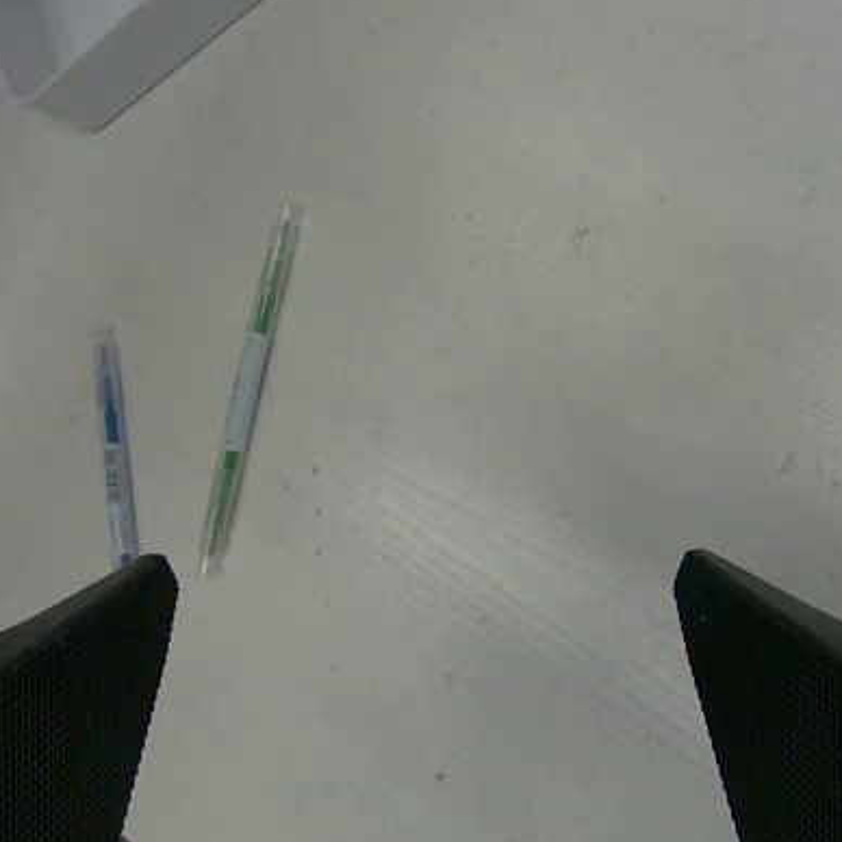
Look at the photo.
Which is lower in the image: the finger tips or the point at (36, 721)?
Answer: In the image, the point at (36, 721) appears lower than the finger tips.
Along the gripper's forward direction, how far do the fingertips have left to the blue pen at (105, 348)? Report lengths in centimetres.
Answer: That'd be 19.7 cm.
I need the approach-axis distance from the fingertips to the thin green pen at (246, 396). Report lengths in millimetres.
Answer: About 157 mm along the axis.
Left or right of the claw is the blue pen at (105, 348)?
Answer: From what I can see, left.
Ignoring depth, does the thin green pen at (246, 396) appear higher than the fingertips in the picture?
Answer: Yes.
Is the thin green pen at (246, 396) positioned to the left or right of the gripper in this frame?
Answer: That's left.
